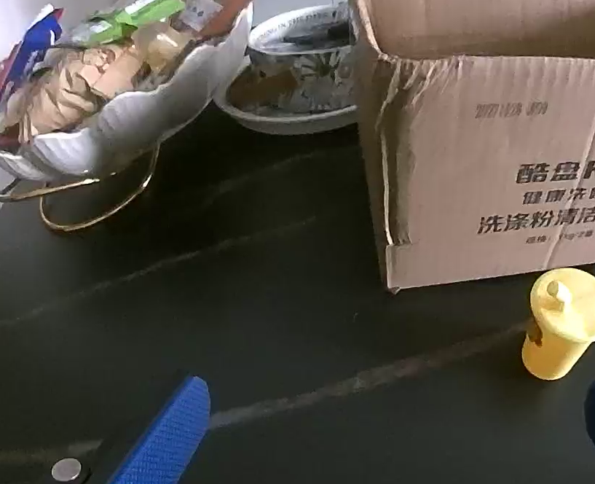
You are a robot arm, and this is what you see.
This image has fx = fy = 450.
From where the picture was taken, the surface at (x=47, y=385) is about 26.9 cm away.
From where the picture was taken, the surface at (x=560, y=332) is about 17.0 cm away.
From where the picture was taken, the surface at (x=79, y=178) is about 31.3 cm away.
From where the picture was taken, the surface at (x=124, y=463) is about 7.6 cm away.
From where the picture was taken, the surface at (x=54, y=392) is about 26.5 cm away.
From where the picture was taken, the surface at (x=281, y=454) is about 21.4 cm away.
